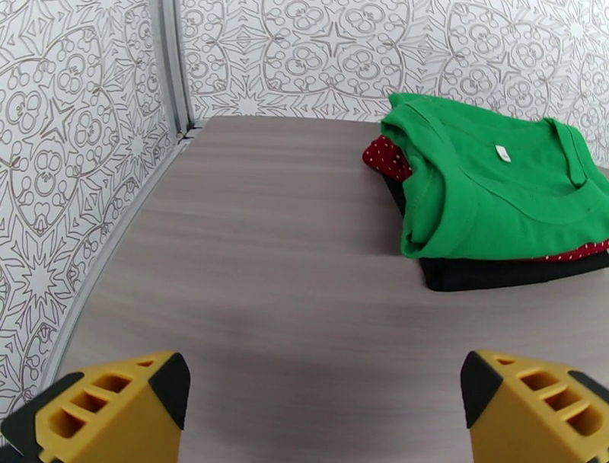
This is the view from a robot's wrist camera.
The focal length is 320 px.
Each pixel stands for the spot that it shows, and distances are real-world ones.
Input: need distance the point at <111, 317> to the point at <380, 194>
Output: about 27.3 centimeters
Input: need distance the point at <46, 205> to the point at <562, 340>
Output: about 47.6 centimeters
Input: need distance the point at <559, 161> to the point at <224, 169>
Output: about 37.4 centimeters
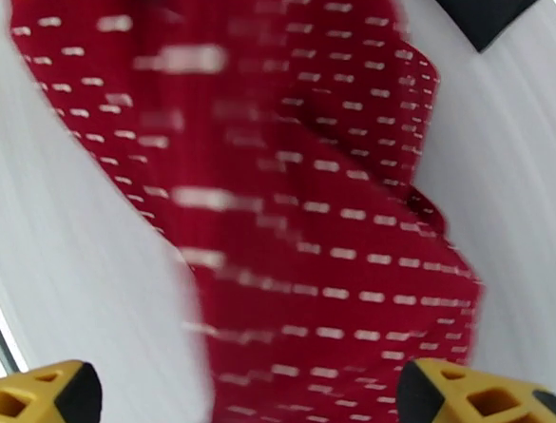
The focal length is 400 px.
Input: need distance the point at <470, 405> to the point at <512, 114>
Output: about 33.9 centimeters
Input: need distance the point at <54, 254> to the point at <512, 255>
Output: about 36.1 centimeters
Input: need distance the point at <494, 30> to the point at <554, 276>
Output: about 24.0 centimeters
